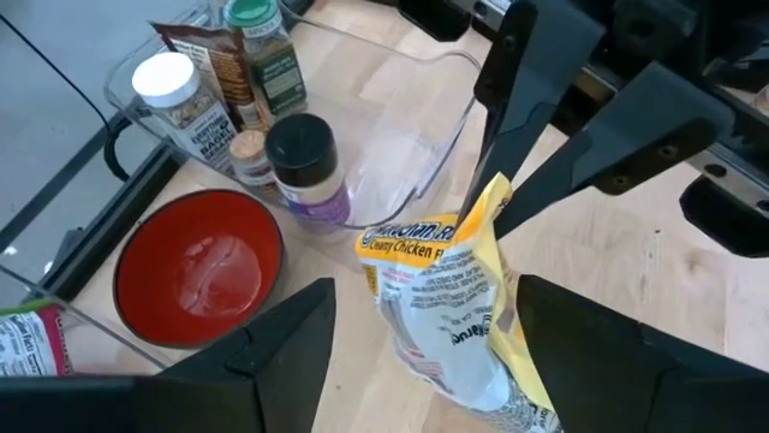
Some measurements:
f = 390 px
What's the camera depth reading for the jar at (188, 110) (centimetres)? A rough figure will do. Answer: 29 cm
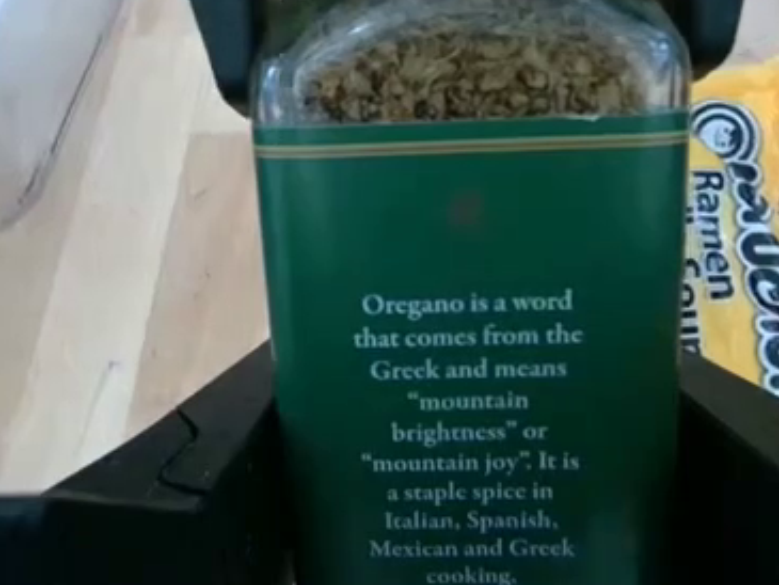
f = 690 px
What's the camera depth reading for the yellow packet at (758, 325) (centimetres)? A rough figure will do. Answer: 18 cm
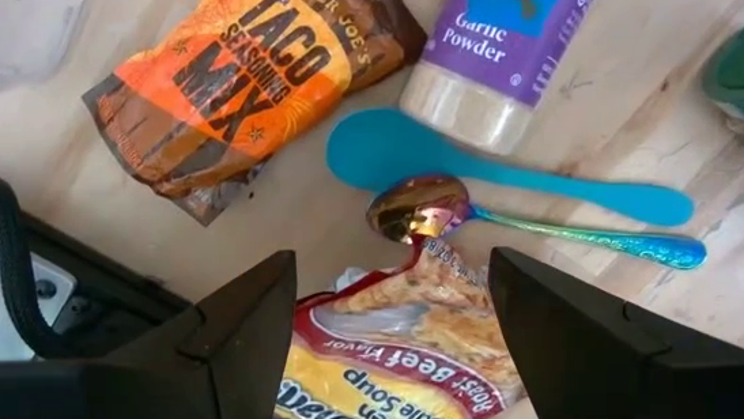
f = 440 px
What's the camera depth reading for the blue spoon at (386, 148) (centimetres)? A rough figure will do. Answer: 19 cm
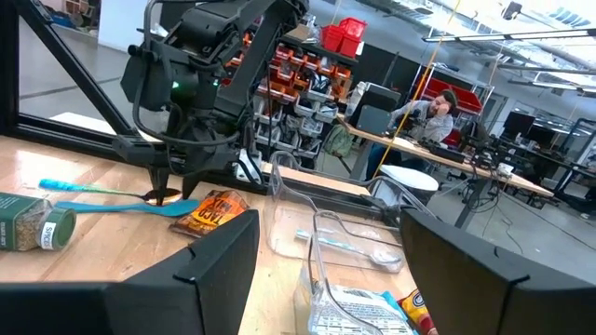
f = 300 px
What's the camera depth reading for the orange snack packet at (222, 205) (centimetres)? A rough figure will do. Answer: 47 cm
